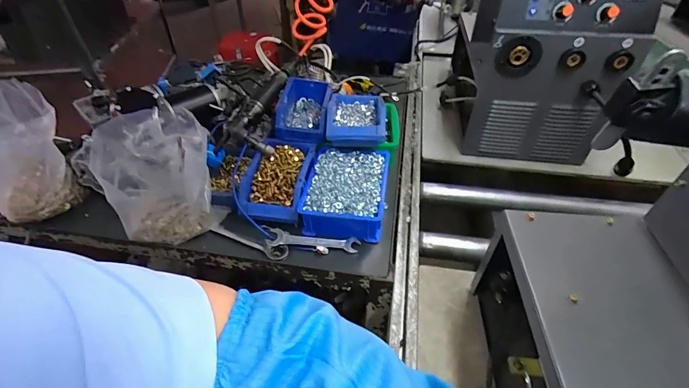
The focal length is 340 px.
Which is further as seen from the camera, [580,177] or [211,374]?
[580,177]

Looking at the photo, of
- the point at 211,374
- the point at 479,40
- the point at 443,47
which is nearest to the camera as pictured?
the point at 211,374

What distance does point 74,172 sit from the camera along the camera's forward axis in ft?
2.173

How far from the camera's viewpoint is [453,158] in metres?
0.799

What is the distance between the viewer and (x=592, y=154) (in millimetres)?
756

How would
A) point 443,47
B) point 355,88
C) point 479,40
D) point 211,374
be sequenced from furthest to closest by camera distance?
1. point 443,47
2. point 355,88
3. point 479,40
4. point 211,374

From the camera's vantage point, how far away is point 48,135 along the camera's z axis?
594mm

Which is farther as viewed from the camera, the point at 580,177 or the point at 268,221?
the point at 580,177

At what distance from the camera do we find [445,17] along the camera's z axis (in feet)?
4.697

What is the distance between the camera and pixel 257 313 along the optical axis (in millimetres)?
235

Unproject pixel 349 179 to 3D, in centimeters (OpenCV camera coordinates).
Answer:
(1.0, -2.7, 63.1)

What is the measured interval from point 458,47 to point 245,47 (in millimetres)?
1505

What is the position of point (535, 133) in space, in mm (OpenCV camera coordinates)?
(412, -131, 732)

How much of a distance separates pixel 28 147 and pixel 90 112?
27.4cm

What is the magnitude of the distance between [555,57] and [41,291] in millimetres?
764

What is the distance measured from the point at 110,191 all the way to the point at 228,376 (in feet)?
1.465

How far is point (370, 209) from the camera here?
1.913 ft

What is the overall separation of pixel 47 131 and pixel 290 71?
478mm

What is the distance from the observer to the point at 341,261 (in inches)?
22.75

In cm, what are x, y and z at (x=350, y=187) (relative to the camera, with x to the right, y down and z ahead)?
(1.0, -1.1, 61.2)

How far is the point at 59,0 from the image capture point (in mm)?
1495

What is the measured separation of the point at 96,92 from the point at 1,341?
836mm

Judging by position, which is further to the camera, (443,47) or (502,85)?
(443,47)
